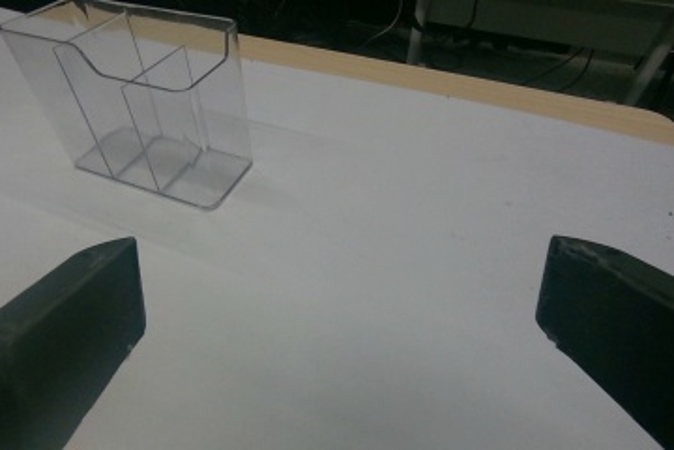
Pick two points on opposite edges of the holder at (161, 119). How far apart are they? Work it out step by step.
Real size ≈ 13.3 cm
Edge pixels: (30, 85), (246, 118)
Size in the image = sqrt((246 - 30)^2 + (118 - 85)^2) = 219 px
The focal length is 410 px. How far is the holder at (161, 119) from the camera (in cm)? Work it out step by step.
Depth = focal length * real size / size in the image = 410 * 13.3 / 219 = 24.9 cm
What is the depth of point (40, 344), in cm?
5.8
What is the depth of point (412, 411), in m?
0.18
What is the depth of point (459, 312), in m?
0.21
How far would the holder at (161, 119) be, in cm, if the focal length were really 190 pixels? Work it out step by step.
Depth = focal length * real size / size in the image = 190 * 13.3 / 219 = 11.5 cm
